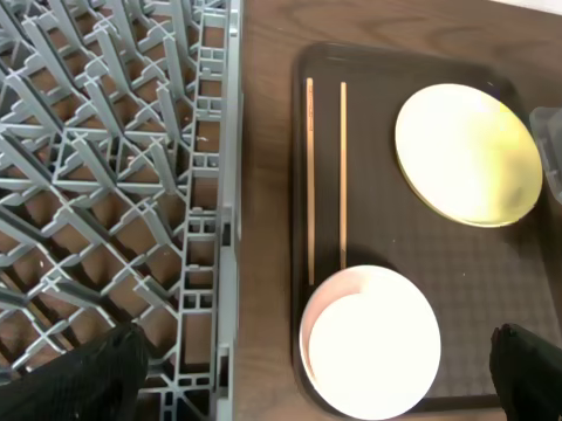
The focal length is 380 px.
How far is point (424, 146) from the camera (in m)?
0.441
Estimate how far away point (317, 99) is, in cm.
43.6
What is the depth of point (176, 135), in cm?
35.8
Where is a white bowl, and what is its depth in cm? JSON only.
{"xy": [371, 343], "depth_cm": 34.6}
